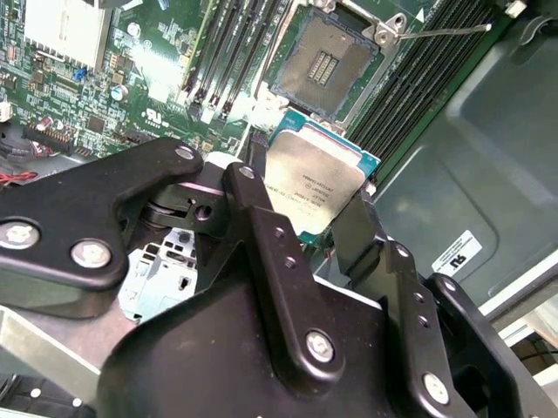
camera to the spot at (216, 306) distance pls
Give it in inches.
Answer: 2.6 in
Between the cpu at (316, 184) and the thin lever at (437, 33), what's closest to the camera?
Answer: the cpu
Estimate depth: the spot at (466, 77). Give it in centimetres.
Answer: 23.5 cm
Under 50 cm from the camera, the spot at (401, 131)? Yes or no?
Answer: yes
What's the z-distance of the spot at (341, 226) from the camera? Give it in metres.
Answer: 0.152 m
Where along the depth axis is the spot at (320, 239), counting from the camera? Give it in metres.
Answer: 0.319 m
